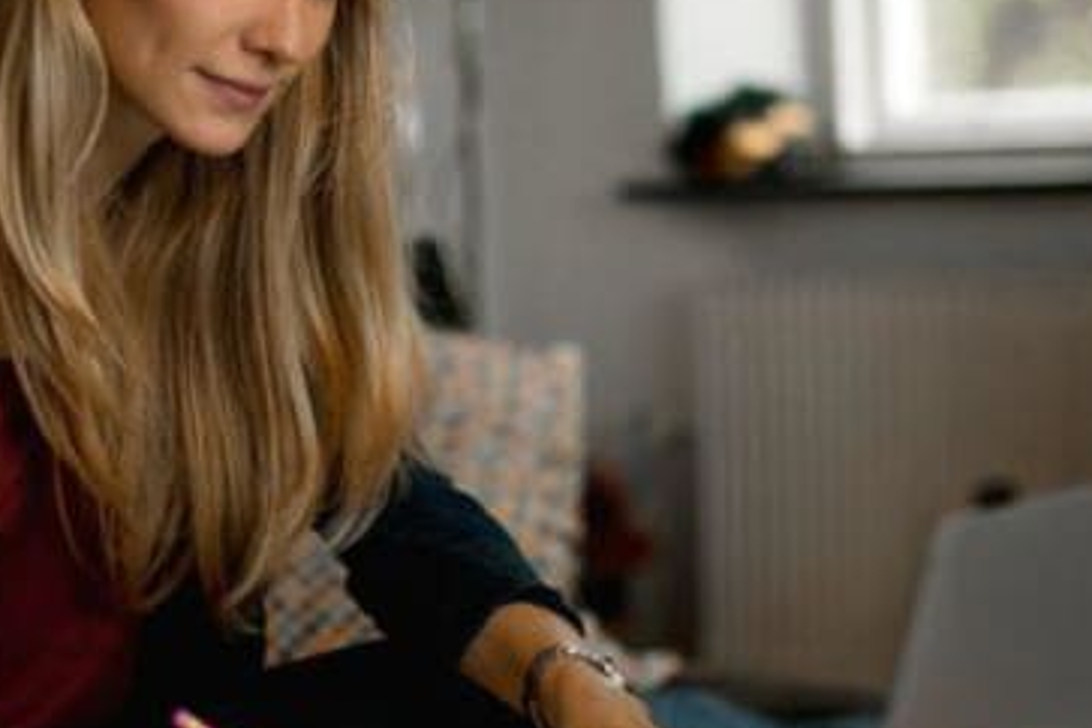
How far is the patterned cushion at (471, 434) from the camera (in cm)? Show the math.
Opposite edges: (579, 348), (274, 662)
Actual span ~ 39.3 cm
Span in the image = sqrt((579 - 274)**2 + (662 - 348)**2) = 438 px
Focal length ~ 2970 px
Distance = focal length * actual span / span in the image = 2970 * 39.3 / 438 = 266.5 cm
